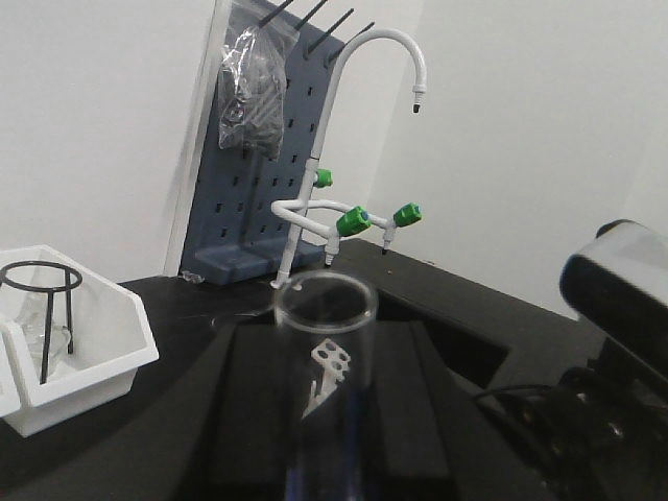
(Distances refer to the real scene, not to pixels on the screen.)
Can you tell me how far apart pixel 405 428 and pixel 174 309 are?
829mm

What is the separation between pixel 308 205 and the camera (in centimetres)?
104.8

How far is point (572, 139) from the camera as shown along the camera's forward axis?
56.22 inches

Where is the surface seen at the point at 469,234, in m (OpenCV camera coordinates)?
(0.447, 0.005, 1.589)

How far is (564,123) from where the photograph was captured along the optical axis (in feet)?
4.703

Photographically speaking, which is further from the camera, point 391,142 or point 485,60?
point 391,142

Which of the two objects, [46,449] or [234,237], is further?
[234,237]

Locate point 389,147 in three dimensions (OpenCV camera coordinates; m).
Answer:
(0.216, -0.278, 1.684)

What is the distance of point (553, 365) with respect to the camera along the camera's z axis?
3.579ft

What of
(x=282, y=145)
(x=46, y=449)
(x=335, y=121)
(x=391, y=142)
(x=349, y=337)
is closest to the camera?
(x=349, y=337)

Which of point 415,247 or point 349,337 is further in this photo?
point 415,247

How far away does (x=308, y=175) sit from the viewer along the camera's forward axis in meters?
1.024

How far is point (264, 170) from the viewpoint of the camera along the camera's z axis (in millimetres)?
1115

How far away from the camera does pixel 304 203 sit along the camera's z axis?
103.7 centimetres

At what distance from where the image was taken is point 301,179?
125.6 centimetres

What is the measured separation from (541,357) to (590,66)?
80.3 cm

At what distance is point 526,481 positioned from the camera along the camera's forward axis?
7.2 centimetres

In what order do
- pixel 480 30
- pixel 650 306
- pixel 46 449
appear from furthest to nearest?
pixel 480 30
pixel 46 449
pixel 650 306

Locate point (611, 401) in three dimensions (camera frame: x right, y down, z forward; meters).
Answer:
(0.155, 0.091, 0.282)

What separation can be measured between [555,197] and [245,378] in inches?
60.07

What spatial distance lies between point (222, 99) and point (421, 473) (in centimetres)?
88.9

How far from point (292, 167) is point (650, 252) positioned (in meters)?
1.031

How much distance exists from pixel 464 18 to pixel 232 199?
3.139ft
